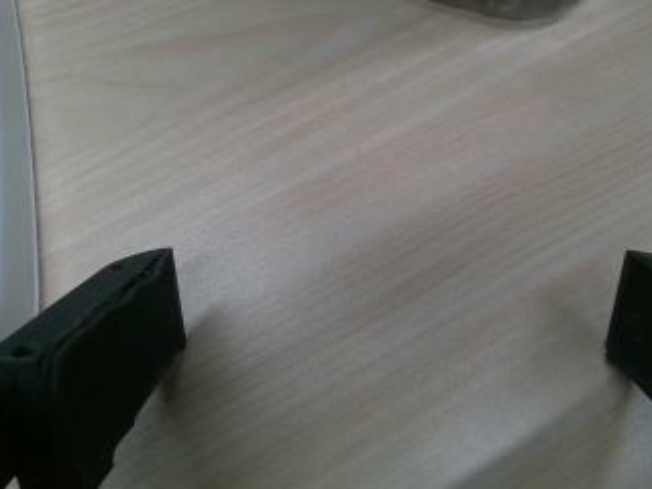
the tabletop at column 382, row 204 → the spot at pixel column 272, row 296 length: 1.4 inches.
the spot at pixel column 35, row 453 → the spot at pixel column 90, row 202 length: 3.0 inches.
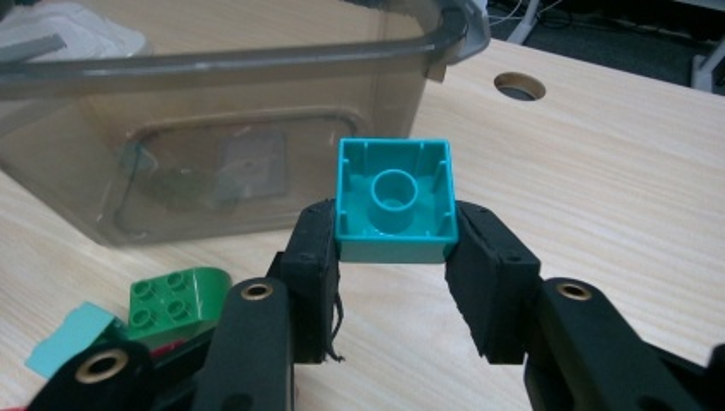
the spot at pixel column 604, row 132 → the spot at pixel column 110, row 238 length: 15.1 inches.
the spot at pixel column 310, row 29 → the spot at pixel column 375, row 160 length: 8.5 inches.
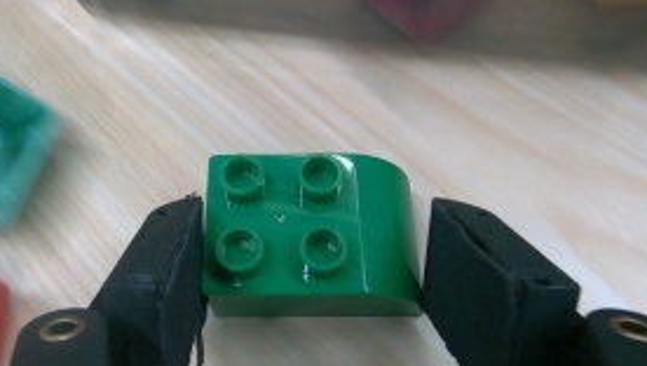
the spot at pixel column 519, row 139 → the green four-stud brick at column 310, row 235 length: 3.2 inches.
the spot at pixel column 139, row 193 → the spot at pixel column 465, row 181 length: 3.3 inches.
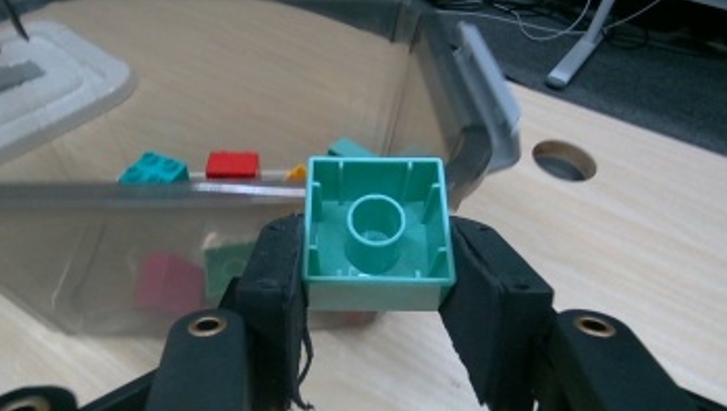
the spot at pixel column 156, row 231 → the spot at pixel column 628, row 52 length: 83.8 inches.
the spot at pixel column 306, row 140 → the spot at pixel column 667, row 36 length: 86.7 inches.
